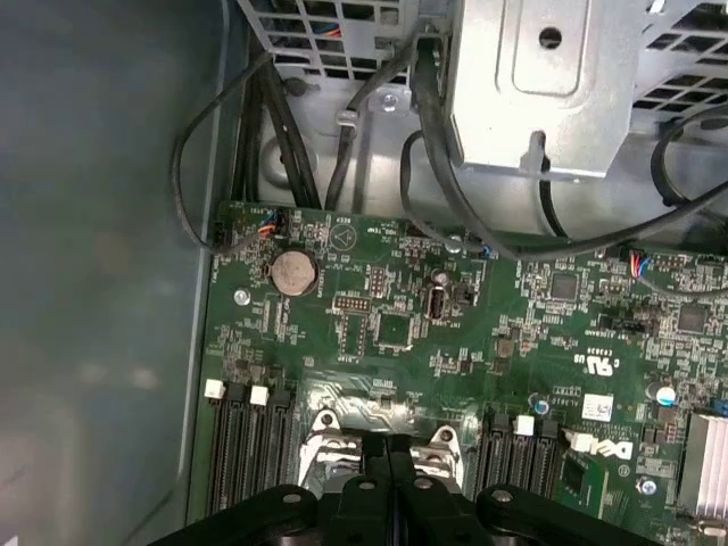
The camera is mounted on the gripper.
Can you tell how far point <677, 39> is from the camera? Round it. About 6 in.
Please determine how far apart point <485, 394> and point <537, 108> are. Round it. It's about 5 in.
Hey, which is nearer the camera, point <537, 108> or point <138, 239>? Point <537, 108> is nearer.
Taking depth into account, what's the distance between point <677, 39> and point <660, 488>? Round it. It's about 7 in.
